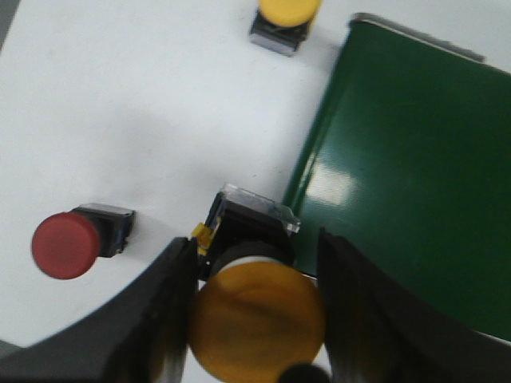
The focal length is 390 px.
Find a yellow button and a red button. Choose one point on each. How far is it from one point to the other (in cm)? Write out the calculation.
Yellow button: at (288, 13), depth ≈ 22.6 cm
Red button: at (66, 241), depth ≈ 22.7 cm
Gap across the image ≈ 18.3 cm
Depth gap = 22.7 - 22.6 = 0.1 cm
Total distance = √(gap across the image² + depth gap²) = √(18.3² + 0.1²) = 18.3 cm
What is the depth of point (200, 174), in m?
0.30
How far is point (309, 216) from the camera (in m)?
0.24
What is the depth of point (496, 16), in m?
0.30
